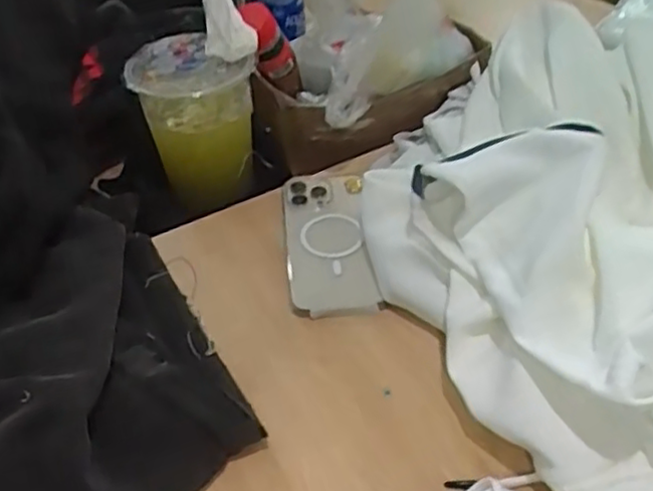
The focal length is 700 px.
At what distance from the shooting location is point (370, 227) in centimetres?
56.0

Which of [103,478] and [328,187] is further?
[328,187]

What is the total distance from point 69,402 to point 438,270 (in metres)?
0.263

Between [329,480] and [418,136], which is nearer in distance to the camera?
[329,480]

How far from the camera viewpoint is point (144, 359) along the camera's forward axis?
1.564 ft

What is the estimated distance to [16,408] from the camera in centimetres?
42.5

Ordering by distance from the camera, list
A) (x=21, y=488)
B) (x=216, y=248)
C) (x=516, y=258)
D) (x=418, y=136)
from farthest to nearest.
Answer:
(x=418, y=136)
(x=216, y=248)
(x=516, y=258)
(x=21, y=488)

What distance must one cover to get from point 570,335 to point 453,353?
0.256 feet

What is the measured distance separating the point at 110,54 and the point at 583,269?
20.45 inches

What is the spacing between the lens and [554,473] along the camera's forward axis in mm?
398

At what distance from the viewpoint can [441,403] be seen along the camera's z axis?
467 mm

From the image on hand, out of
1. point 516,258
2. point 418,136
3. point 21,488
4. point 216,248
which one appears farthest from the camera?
point 418,136

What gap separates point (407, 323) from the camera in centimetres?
52.1

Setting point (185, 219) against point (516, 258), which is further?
point (185, 219)

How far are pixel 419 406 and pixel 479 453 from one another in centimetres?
5.1

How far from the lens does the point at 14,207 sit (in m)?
0.482

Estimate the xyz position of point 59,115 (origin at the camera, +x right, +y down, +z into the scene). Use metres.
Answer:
(-0.233, -0.114, 0.609)

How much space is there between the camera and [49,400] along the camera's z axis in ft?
1.384

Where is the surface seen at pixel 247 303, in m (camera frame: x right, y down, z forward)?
(-0.061, 0.044, 0.535)

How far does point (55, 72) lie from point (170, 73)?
10.0cm

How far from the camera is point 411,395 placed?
476mm

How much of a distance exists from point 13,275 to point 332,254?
239 mm

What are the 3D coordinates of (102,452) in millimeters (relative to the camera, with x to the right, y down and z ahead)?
(-136, 125, 423)
